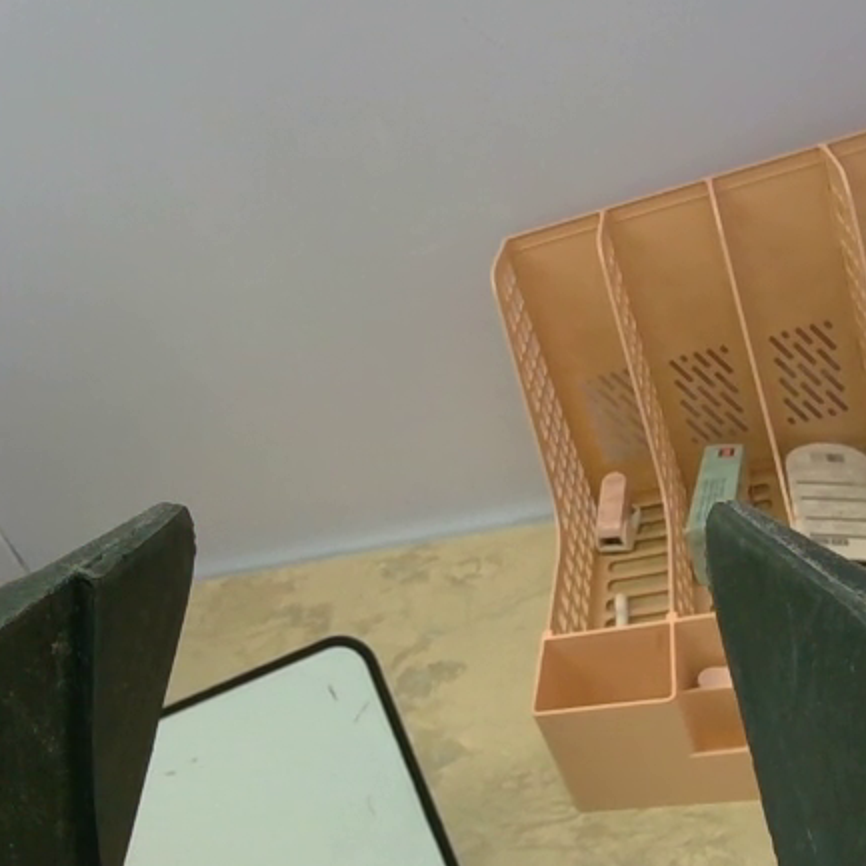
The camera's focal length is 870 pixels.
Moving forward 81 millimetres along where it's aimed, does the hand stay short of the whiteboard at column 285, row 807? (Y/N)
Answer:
N.
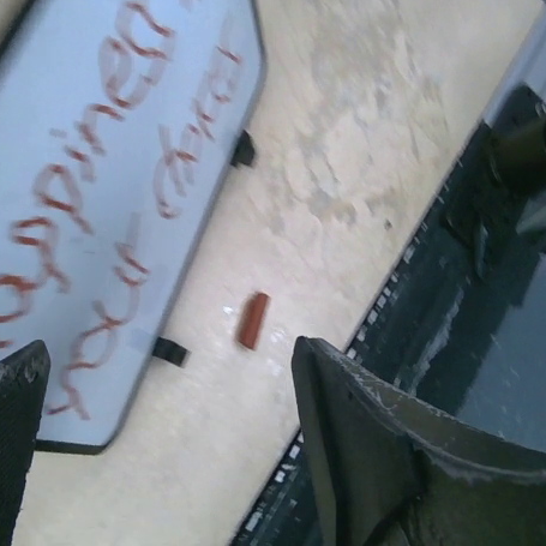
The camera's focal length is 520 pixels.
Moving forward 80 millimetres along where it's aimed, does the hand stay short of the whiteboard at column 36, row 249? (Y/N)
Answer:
N.
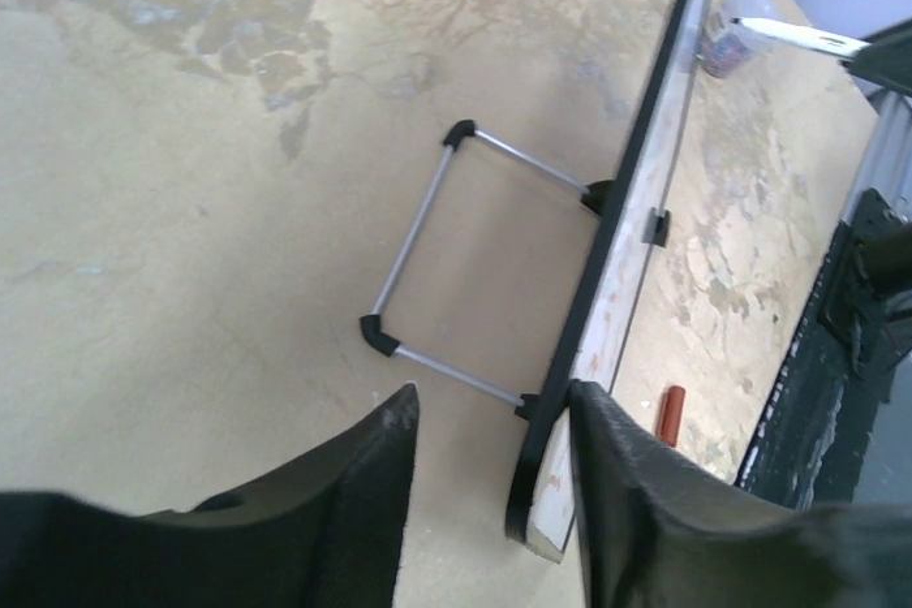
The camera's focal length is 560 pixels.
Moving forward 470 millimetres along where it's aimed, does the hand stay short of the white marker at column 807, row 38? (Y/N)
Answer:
N.
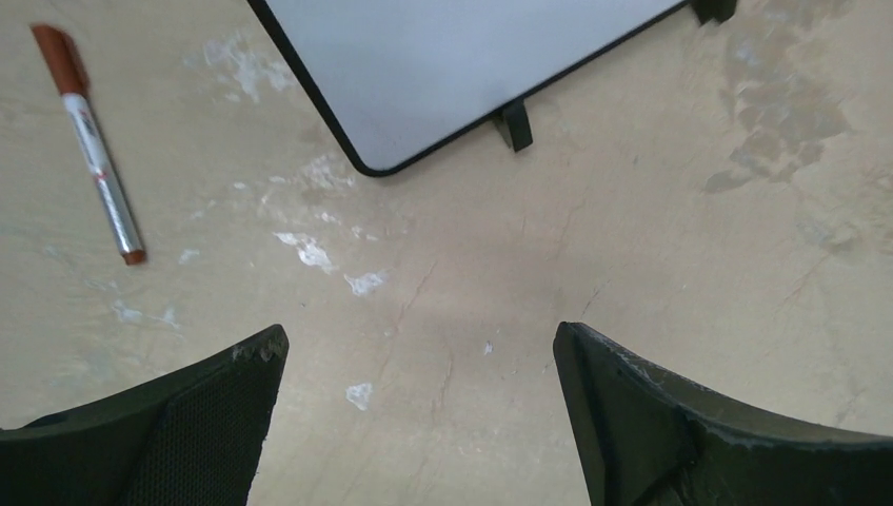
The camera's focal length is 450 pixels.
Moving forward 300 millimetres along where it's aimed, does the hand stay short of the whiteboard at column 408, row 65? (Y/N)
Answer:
N.
